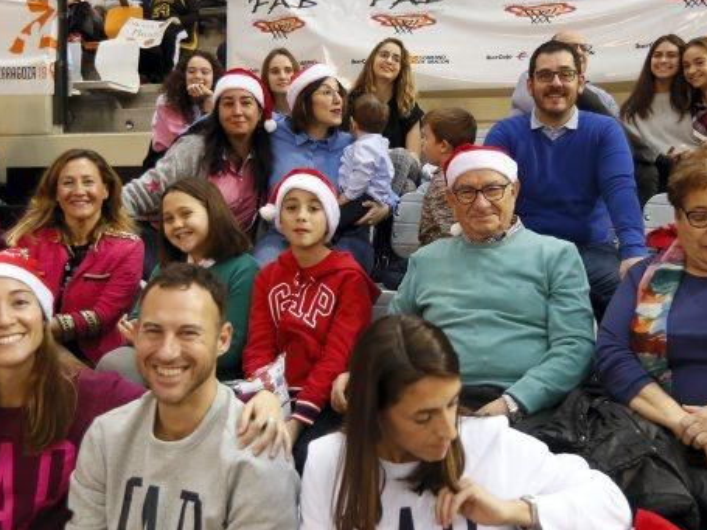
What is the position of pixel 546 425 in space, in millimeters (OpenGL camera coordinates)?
(454, -377, -2054)

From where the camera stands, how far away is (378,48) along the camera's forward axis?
450cm

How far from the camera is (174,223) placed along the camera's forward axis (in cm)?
294

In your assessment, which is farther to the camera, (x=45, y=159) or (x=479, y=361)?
(x=45, y=159)

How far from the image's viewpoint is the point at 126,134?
6539 mm

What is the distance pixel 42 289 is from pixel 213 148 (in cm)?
177

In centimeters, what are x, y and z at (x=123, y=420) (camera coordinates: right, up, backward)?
(-47, -32, -186)

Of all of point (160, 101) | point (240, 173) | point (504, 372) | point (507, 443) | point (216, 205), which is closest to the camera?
point (507, 443)

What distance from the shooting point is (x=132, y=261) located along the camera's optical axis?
3169mm

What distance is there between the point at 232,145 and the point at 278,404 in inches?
82.3

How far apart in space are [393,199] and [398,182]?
33 cm

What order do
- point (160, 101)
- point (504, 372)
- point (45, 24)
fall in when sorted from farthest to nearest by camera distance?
point (45, 24)
point (160, 101)
point (504, 372)

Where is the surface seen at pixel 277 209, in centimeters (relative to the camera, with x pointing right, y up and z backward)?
(-25, 18, -291)

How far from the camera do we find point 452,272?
2.45 m

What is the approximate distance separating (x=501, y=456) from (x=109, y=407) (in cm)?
92

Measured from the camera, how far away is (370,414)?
1616 mm

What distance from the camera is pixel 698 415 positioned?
192 centimetres

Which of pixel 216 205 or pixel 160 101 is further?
pixel 160 101

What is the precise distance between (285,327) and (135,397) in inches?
26.1

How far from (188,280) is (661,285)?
115 cm

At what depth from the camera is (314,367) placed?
2536 millimetres

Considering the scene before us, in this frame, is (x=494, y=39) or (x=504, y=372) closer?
(x=504, y=372)

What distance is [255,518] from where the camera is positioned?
5.59ft
